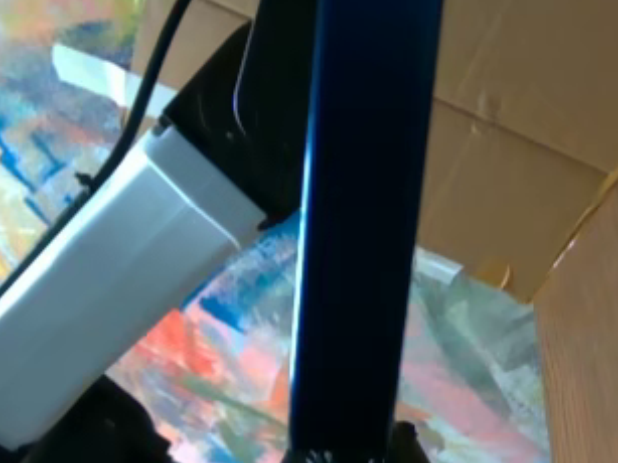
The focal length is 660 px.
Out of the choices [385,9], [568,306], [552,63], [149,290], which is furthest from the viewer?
[568,306]

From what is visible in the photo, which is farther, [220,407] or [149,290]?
[220,407]

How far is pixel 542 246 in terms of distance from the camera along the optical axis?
2.743ft

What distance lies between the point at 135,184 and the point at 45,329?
3.24 inches

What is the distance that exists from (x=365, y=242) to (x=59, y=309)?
0.721ft

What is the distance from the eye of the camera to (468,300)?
93.0 cm

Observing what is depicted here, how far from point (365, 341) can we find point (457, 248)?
81.5 cm

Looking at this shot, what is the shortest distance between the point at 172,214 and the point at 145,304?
4.5cm

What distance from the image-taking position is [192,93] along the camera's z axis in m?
0.218

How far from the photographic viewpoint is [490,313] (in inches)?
36.68

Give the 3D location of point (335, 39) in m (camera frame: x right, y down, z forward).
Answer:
(0.003, -0.021, 0.072)

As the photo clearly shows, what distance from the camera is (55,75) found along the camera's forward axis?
0.890m

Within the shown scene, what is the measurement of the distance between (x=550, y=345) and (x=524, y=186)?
0.196 m

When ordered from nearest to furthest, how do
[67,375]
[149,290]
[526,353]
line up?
1. [149,290]
2. [67,375]
3. [526,353]

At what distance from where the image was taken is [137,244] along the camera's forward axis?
247 millimetres

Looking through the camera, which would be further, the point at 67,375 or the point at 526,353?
the point at 526,353

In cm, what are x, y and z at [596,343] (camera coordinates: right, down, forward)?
(29.7, 11.5, 65.9)

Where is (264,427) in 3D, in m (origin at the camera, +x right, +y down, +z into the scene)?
(-0.078, 0.351, 1.165)

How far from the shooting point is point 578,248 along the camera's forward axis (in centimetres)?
79.7

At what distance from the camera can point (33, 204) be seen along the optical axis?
1.010 m

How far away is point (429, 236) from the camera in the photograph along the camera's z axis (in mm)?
873

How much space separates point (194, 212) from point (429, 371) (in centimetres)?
84.3

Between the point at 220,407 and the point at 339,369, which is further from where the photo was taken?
the point at 220,407
